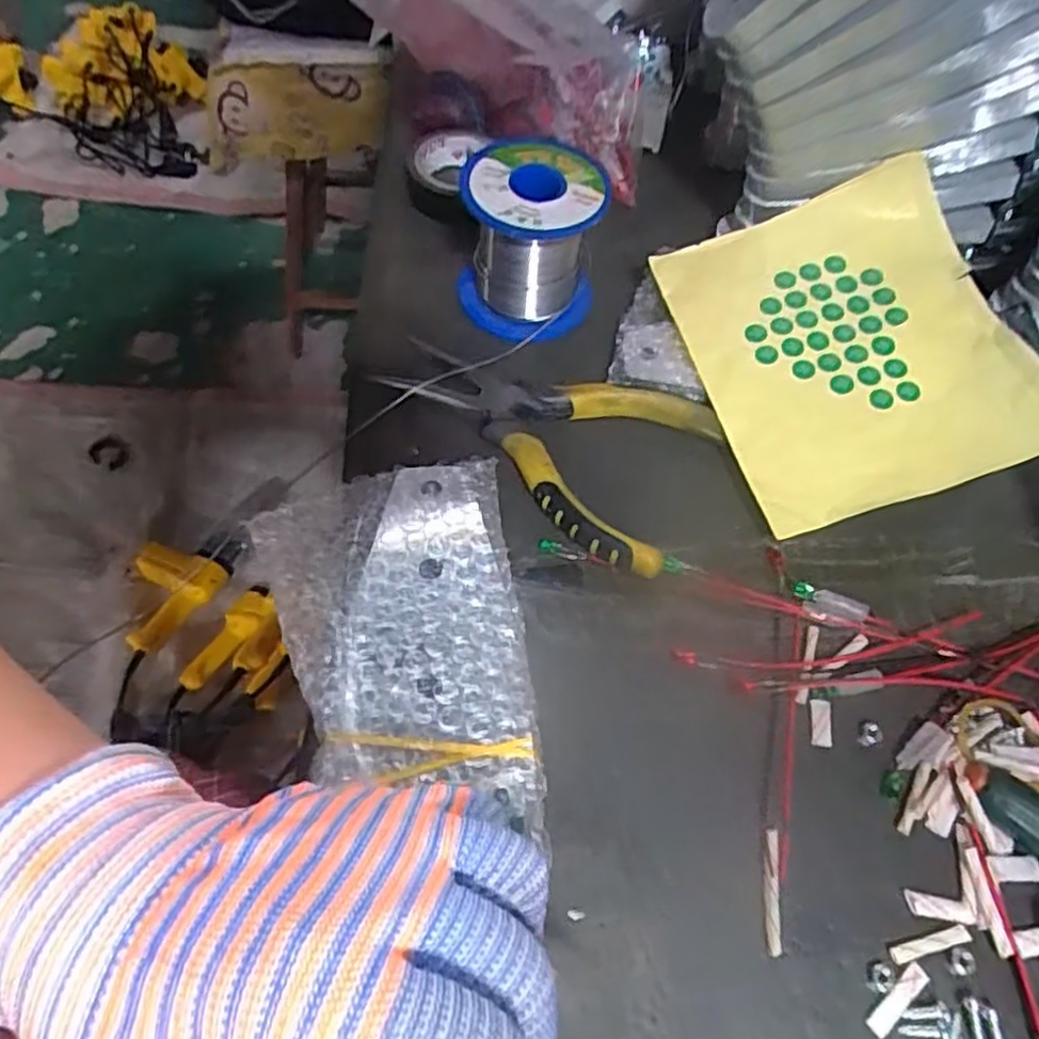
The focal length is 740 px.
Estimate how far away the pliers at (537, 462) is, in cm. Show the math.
Edges: (370, 377), (723, 440)
Real span across the view: about 15.7 cm
Span in the image = sqrt((723 - 370)^2 + (440 - 377)^2) = 359 px
Distance from the camera = focal length * real span / span in the image = 740 * 15.7 / 359 = 32.4 cm
